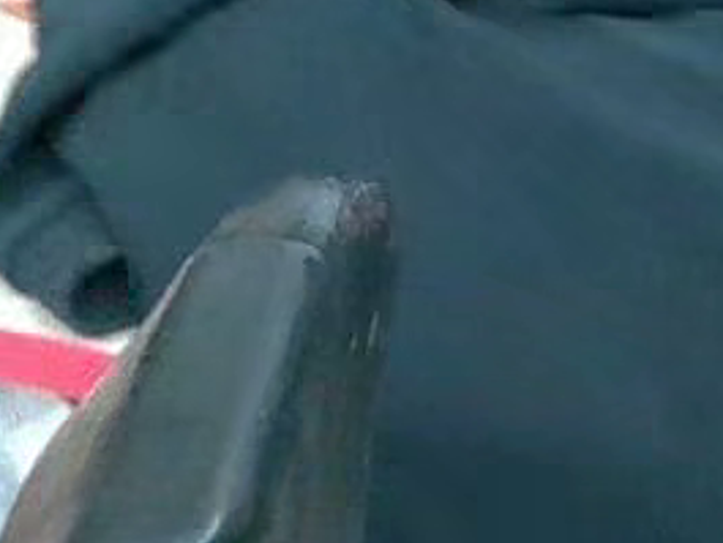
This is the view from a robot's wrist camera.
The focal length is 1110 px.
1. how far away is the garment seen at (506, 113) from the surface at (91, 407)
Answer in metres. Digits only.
0.187
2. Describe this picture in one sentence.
A dark gripper finger with a worn tip reaches over a large piece of dark fabric, with a pale surface and a reddish strip visible at the left.
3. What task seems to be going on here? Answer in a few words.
Handling or folding a garment
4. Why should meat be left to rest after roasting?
Resting lets the juices settle back through the meat, so less runs out when it is cut.
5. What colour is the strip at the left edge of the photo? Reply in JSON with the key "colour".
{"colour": "pinkish red"}
